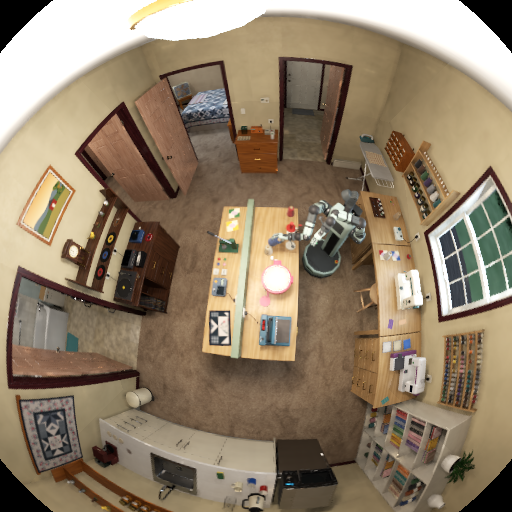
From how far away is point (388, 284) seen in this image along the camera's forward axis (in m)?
1.798

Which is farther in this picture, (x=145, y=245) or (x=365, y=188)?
(x=365, y=188)

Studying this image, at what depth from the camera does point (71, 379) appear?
1098 mm

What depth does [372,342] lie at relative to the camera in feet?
5.733

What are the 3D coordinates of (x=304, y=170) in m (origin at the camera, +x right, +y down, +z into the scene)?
(0.933, -1.644, 3.467)

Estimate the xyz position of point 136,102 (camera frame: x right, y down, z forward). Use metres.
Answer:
(-1.478, -1.898, 1.586)

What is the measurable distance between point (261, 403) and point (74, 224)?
118.00 inches

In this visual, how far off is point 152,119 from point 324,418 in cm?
469.2

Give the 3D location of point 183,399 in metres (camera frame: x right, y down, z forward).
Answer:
(-1.018, 2.014, 2.121)

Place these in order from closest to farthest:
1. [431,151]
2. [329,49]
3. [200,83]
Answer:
[431,151], [329,49], [200,83]

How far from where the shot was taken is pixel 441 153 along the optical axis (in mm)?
1181

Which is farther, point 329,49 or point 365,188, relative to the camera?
point 365,188

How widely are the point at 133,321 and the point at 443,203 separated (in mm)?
4267

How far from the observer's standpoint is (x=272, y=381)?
2183 mm

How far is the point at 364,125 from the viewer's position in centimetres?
249.4

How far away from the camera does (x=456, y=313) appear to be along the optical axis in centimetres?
106.0

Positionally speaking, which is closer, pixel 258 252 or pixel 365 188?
pixel 258 252

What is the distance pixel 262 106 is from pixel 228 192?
1630 millimetres

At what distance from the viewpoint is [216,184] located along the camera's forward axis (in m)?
3.477

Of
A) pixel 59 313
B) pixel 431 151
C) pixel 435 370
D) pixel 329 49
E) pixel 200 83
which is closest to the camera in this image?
pixel 435 370

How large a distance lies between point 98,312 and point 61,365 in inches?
63.52

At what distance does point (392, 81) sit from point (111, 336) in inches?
237.71

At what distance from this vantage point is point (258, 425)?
1.938 metres
